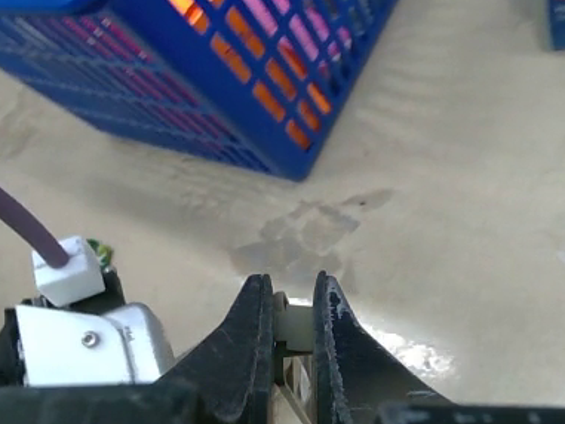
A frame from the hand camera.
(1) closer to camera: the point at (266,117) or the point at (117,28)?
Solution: the point at (117,28)
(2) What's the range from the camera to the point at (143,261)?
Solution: 0.432 m
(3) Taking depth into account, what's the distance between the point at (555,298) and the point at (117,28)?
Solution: 0.242 m
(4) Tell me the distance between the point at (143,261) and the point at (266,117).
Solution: 0.162 m
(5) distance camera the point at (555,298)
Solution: 0.286 m
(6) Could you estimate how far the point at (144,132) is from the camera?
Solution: 0.444 m
